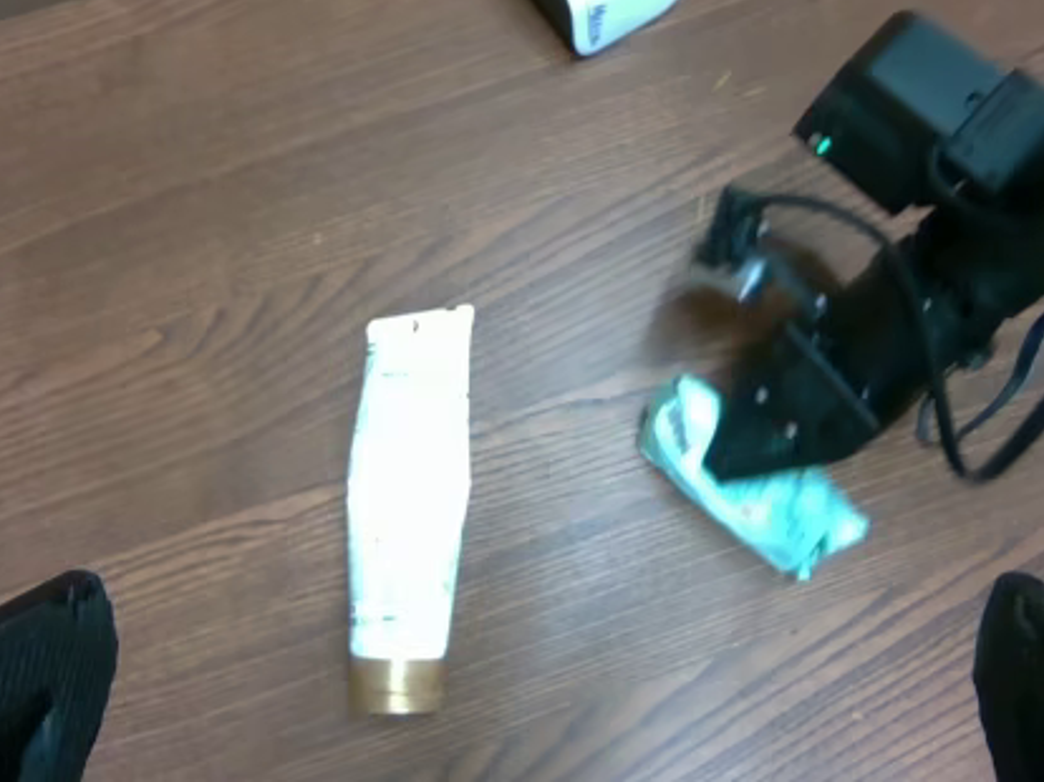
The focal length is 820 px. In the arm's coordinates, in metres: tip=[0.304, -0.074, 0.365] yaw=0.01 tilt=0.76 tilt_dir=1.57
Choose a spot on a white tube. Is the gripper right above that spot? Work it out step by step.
White tube: at (409, 445)
Where the gripper would land: (518, 595)
Error right in the image: about -0.061 m
Error up in the image: about 0.077 m
Image right, in the arm's axes = (cos(yaw), sin(yaw)) = (cos(0.01), sin(0.01)) = (1.000, 0.010)
Image up, in the arm's axes = (-sin(yaw), cos(yaw)) = (-0.010, 1.000)
Move = error right * image right + error up * image up = -0.061 * (1.000, 0.010) + 0.077 * (-0.010, 1.000) = (-0.062, 0.076) m
New position = tip + move = (0.304, -0.074) + (-0.062, 0.076) = (0.242, 0.002) m
Length of the move = sqrt((-0.062)^2 + 0.076^2) = 0.098 m
Lined up (within 0.02 m)? 0.098 >= 0.02, so no
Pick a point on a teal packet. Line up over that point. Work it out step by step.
Teal packet: at (785, 513)
Where the gripper would land: (518, 595)
Error right in the image: about 0.141 m
Error up in the image: about 0.043 m
Image right, in the arm's axes = (cos(yaw), sin(yaw)) = (cos(0.01), sin(0.01)) = (1.000, 0.010)
Image up, in the arm's axes = (-sin(yaw), cos(yaw)) = (-0.010, 1.000)
Move = error right * image right + error up * image up = 0.141 * (1.000, 0.010) + 0.043 * (-0.010, 1.000) = (0.141, 0.044) m
New position = tip + move = (0.304, -0.074) + (0.141, 0.044) = (0.445, -0.030) m
Length of the move = sqrt(0.141^2 + 0.044^2) = 0.148 m
Lined up to begin with (within 0.02 m)? 0.148 >= 0.02, so no
